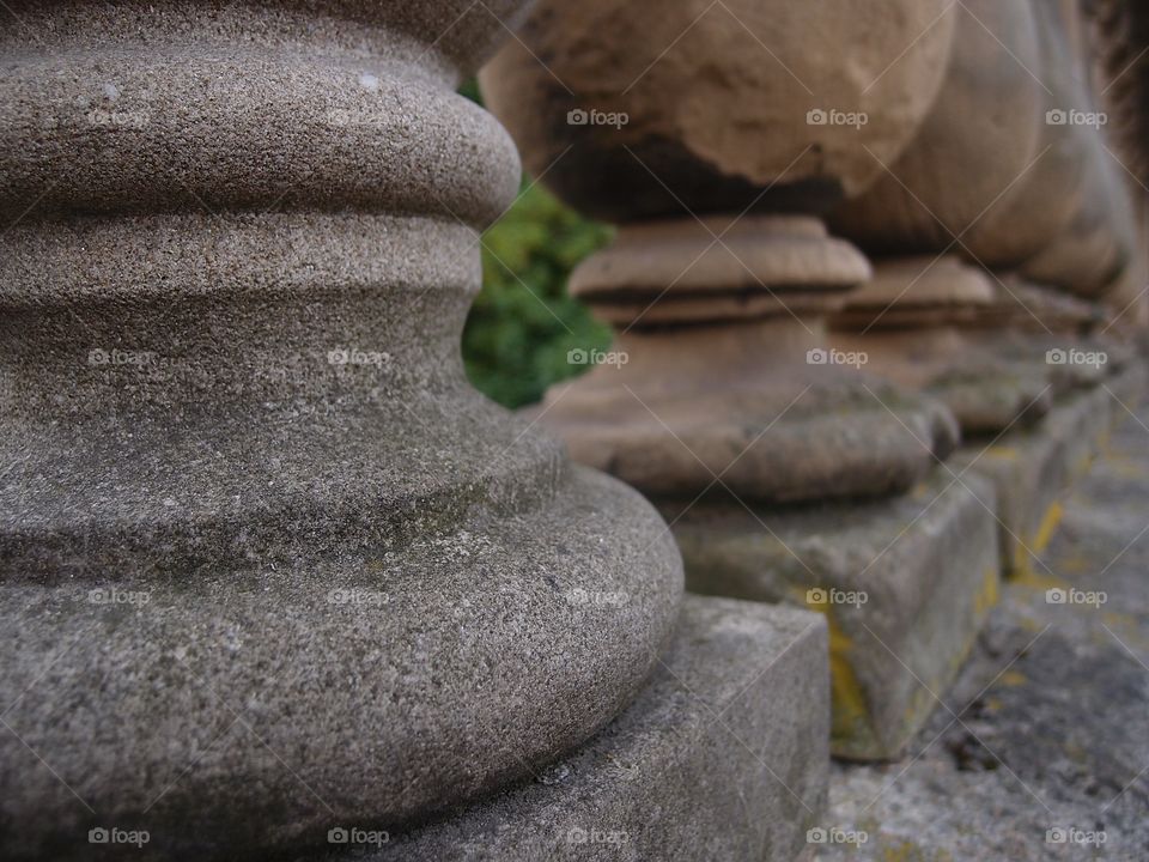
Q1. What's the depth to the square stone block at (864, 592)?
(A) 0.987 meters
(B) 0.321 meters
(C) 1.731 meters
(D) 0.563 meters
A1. D

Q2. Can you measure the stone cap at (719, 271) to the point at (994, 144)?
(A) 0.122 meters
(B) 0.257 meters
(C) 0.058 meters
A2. B

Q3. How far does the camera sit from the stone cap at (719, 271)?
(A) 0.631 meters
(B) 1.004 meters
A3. A

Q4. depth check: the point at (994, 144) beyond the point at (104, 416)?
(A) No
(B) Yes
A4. B

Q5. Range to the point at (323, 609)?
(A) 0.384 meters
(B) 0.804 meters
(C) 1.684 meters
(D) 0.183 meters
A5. A

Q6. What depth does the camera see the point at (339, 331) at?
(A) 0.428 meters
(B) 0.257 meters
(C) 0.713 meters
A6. A

